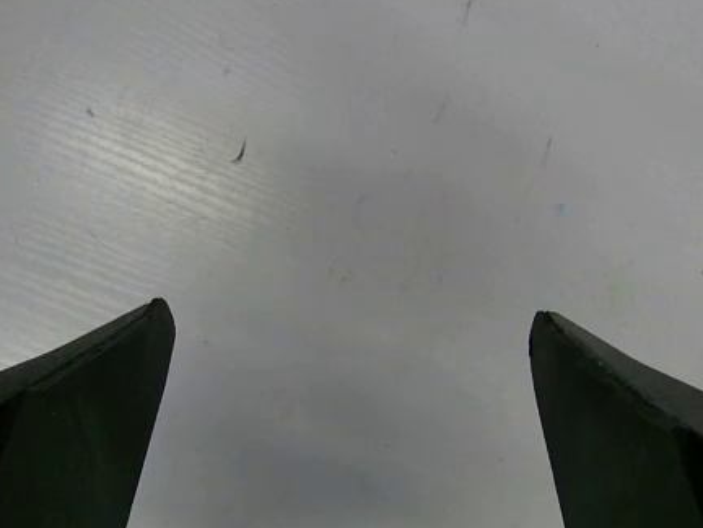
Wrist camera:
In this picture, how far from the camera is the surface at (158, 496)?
30.1 cm.
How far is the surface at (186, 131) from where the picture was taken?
30.2 cm.
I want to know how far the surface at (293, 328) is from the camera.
31.4 cm.
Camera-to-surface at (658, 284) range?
36.2 cm.
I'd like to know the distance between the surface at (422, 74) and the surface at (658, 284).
18.3 cm.
